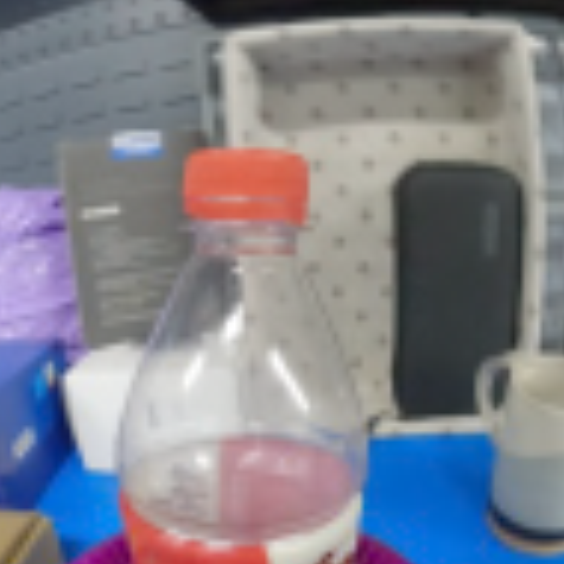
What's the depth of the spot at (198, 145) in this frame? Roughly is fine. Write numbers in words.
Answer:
eighteen inches
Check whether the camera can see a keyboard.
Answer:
no
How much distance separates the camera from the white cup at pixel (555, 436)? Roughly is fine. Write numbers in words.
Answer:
ten inches
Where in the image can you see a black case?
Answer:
(454, 276)
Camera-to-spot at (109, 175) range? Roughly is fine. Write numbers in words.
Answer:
seventeen inches
